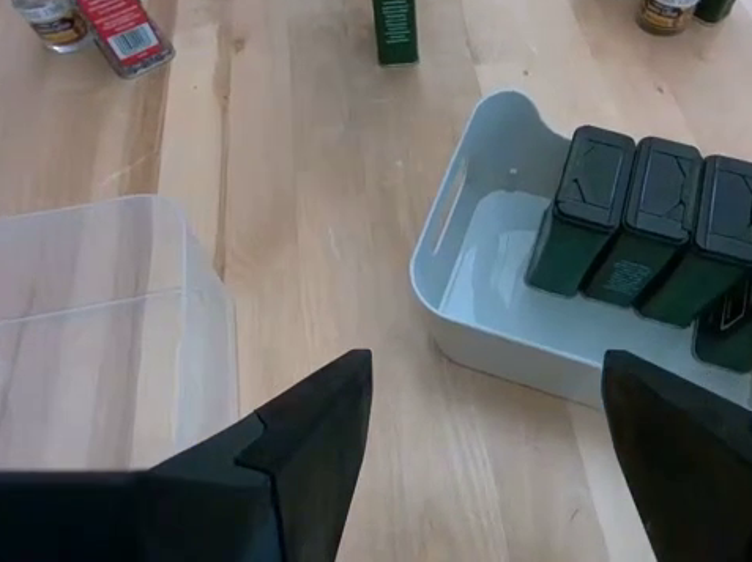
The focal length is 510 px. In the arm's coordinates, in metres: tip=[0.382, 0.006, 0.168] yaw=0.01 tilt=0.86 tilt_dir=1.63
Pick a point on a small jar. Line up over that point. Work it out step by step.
Small jar: at (669, 25)
Spot straight below the gripper: (481, 476)
Offset right in the image ~ 0.160 m
Offset up in the image ~ 0.331 m
Image right, in the arm's axes = (cos(yaw), sin(yaw)) = (cos(0.01), sin(0.01)) = (1.000, 0.010)
Image up, in the arm's axes = (-sin(yaw), cos(yaw)) = (-0.010, 1.000)
Move = offset right * image right + offset up * image up = 0.160 * (1.000, 0.010) + 0.331 * (-0.010, 1.000) = (0.157, 0.333) m
Target = tip + move = (0.382, 0.006) + (0.157, 0.333) = (0.539, 0.339) m
Distance to move = sqrt(0.157**2 + 0.333**2) = 0.368 m
Lined up before the move (within 0.02 m)? 0.368 >= 0.02, so no
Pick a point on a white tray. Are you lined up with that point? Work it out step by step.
White tray: at (473, 252)
Spot straight below the gripper: (481, 476)
Offset right in the image ~ 0.000 m
Offset up in the image ~ 0.132 m
Image right, in the arm's axes = (cos(yaw), sin(yaw)) = (cos(0.01), sin(0.01)) = (1.000, 0.010)
Image up, in the arm's axes = (-sin(yaw), cos(yaw)) = (-0.010, 1.000)
Move = offset right * image right + offset up * image up = 0.000 * (1.000, 0.010) + 0.132 * (-0.010, 1.000) = (-0.001, 0.132) m
Target = tip + move = (0.382, 0.006) + (-0.001, 0.132) = (0.381, 0.138) m
Distance to move = sqrt((-0.001)**2 + 0.132**2) = 0.132 m
Lined up (within 0.02 m)? 0.132 >= 0.02, so no
